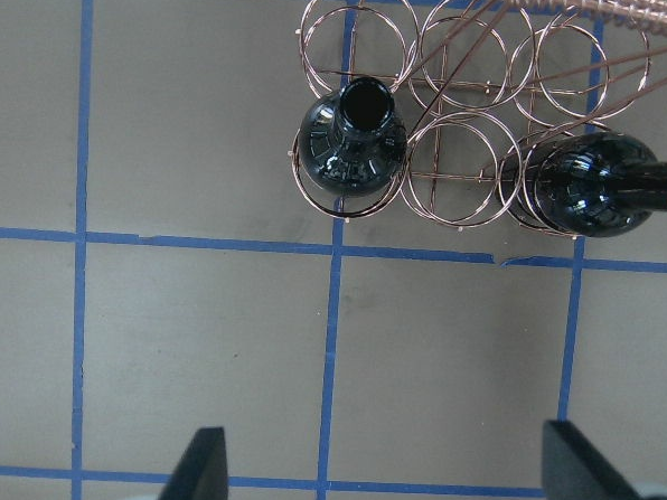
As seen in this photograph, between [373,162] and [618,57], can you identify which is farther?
[618,57]

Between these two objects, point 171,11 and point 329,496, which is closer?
point 171,11

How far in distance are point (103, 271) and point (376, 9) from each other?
359mm

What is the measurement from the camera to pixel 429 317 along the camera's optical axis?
1.669ft

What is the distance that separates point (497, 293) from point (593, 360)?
0.121 meters

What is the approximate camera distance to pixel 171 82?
1.590 ft

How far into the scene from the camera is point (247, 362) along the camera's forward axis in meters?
0.513

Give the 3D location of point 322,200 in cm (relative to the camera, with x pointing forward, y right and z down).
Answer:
(49.6, -1.0, -4.7)

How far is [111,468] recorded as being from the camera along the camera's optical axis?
1.721ft

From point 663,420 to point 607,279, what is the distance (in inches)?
6.30

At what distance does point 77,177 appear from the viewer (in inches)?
19.43

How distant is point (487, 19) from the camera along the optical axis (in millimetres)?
480

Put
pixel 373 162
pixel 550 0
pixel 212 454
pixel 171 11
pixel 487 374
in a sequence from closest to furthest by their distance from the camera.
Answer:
1. pixel 212 454
2. pixel 550 0
3. pixel 373 162
4. pixel 171 11
5. pixel 487 374

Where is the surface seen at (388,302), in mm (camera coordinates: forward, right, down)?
(507, 54, 52)

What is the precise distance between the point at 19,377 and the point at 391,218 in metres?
0.395

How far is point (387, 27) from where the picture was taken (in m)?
0.480

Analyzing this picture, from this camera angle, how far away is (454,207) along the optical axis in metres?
0.498

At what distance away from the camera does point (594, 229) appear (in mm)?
341

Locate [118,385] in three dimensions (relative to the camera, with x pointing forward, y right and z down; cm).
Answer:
(51.5, -21.1, 13.3)

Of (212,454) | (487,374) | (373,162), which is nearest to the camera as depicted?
(212,454)

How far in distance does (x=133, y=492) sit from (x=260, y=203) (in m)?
0.318

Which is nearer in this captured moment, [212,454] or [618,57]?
[212,454]

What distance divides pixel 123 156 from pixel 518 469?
49.8cm
